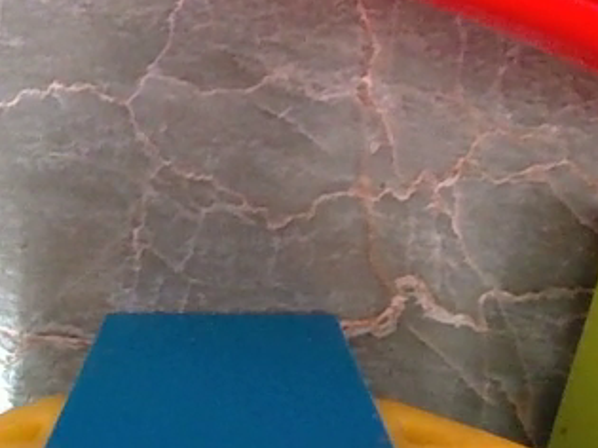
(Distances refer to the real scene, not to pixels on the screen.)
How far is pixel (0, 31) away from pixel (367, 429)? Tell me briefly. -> I get 6.6 cm.
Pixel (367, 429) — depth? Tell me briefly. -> 7.4 cm.
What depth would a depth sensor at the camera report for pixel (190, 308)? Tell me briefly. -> Maybe 10.3 cm.
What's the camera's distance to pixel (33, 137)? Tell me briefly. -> Estimated at 9.5 cm.
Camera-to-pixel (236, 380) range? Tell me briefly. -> Close to 8.2 cm.
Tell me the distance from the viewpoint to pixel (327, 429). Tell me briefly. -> I'd estimate 7.3 cm.
